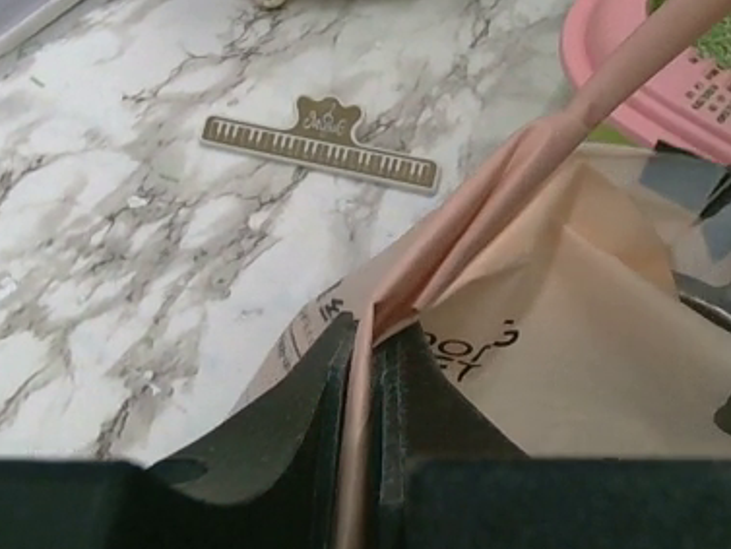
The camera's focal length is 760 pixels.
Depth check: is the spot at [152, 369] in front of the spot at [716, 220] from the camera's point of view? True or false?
false
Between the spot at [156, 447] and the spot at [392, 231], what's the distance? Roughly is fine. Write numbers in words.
seventeen centimetres
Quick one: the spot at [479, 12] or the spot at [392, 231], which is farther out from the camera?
the spot at [479, 12]
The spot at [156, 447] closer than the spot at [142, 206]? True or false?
true
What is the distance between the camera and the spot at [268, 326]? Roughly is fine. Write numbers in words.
forty-one centimetres
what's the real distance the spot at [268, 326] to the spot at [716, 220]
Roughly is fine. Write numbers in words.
twenty-five centimetres
